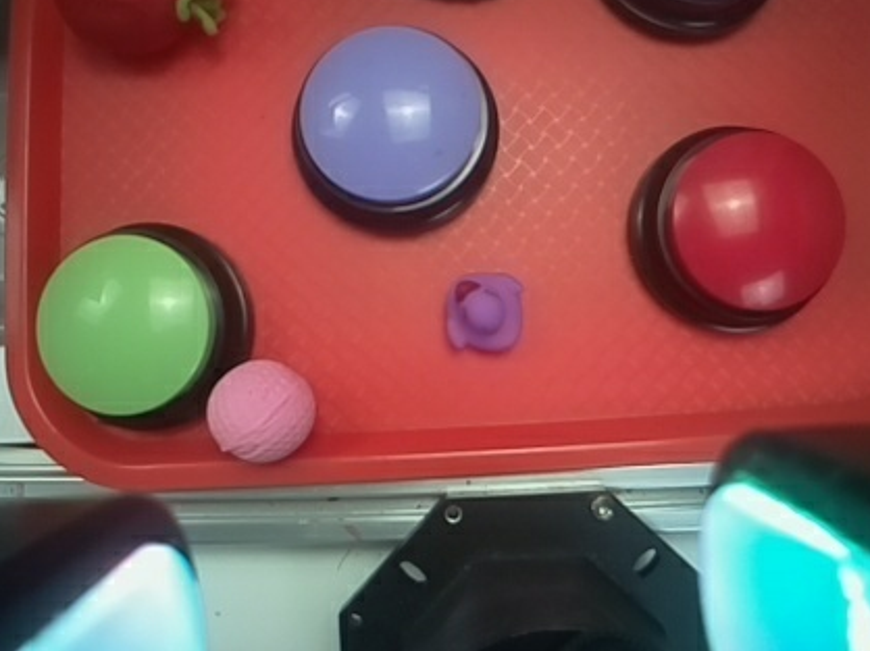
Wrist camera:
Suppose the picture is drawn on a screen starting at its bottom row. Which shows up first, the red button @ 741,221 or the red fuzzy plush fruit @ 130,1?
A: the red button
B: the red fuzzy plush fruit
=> A: the red button
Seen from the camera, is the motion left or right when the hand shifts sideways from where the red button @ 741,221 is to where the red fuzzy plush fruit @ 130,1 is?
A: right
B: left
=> B: left
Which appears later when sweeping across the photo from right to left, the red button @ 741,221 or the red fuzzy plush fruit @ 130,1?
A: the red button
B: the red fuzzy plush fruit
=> B: the red fuzzy plush fruit
